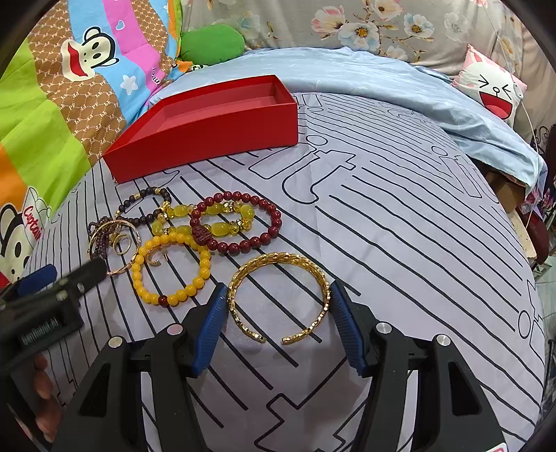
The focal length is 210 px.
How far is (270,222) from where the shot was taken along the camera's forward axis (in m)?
0.16

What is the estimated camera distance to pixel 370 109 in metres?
0.31

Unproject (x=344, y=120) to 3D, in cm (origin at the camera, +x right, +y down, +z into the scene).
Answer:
(9.6, -16.6, 27.3)

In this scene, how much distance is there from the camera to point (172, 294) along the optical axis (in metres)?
0.12

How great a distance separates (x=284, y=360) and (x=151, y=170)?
0.801 feet

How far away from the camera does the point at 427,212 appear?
0.15m

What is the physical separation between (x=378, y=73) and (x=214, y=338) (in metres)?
0.72

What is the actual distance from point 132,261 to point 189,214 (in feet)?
0.21

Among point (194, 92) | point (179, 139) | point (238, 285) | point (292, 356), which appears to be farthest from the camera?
point (194, 92)

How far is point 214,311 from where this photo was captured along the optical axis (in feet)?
0.30

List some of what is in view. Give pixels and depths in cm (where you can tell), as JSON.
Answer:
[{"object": "blue blanket", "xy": [382, 83], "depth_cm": 36.3}, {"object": "red box", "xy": [209, 129], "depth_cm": 19.7}, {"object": "dark brown bead bracelet", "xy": [146, 205]}, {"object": "yellow bead bracelet", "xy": [174, 268]}, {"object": "striped bedsheet", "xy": [400, 243], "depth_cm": 13.7}, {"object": "gold cuff bangle", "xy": [278, 296]}]

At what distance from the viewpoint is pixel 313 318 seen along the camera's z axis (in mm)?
114

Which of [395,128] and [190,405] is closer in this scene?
[190,405]

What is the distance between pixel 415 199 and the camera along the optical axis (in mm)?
163

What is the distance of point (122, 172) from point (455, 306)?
0.36m

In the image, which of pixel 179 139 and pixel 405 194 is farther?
pixel 179 139

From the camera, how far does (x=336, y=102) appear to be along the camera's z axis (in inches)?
13.01

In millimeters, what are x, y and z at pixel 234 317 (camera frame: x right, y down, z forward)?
(-26, 48, 114)
